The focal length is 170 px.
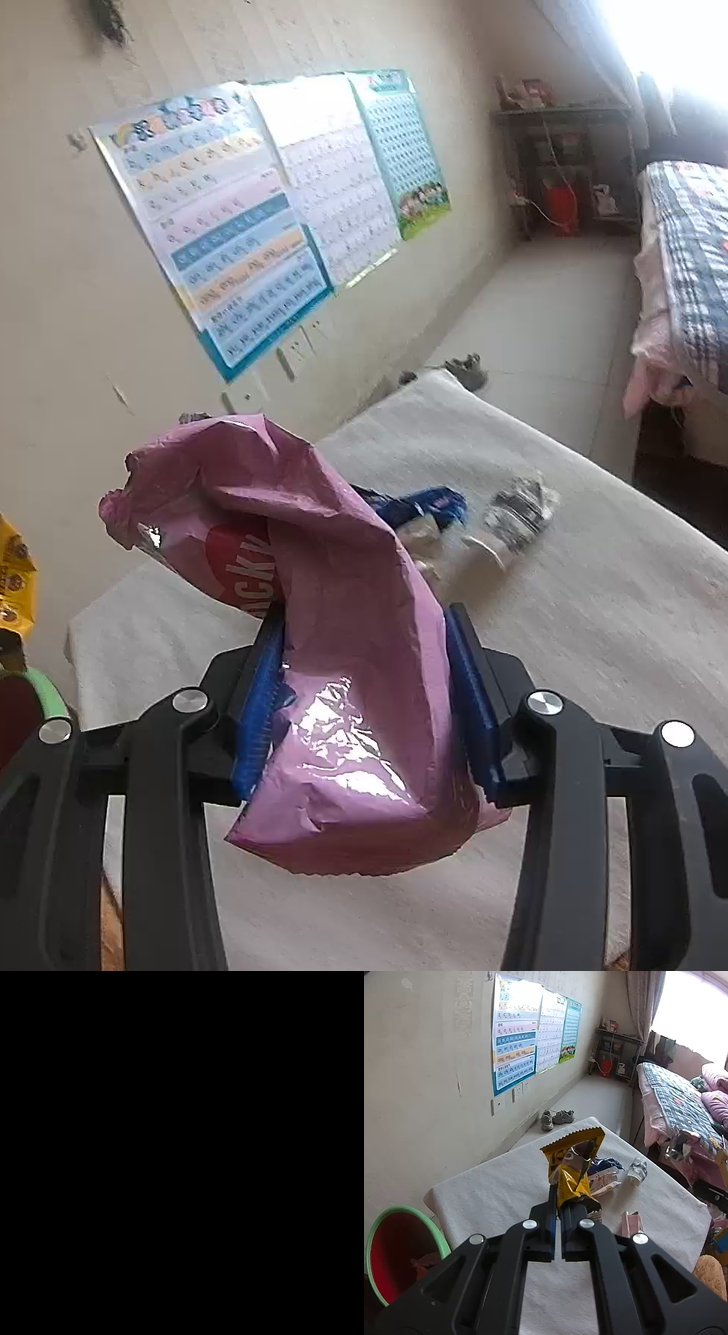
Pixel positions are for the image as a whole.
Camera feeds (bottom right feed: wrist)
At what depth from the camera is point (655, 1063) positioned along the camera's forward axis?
1.90 metres

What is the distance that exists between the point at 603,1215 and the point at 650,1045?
2.70 metres

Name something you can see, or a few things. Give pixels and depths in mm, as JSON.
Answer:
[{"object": "yellow wrapper", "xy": [574, 1167], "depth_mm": 112}]

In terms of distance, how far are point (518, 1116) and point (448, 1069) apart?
2.026 ft

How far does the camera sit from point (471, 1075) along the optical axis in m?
0.58

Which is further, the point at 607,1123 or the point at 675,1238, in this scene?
the point at 607,1123

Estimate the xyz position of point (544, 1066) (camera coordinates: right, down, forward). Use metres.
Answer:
(-0.020, -0.599, 1.086)

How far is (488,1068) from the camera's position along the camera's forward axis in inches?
25.62

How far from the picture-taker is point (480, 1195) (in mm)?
343

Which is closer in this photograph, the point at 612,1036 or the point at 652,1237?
the point at 652,1237

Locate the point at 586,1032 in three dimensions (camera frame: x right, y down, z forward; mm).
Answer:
(446, -1390, 1582)

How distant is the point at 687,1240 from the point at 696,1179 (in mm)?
283

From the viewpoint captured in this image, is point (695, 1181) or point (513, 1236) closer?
point (513, 1236)

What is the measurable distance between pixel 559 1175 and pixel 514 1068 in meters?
0.85

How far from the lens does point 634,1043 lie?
189.7 cm

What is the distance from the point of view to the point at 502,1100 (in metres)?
0.84

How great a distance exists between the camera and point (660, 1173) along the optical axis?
412mm

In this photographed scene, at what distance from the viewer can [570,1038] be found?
1.26 m
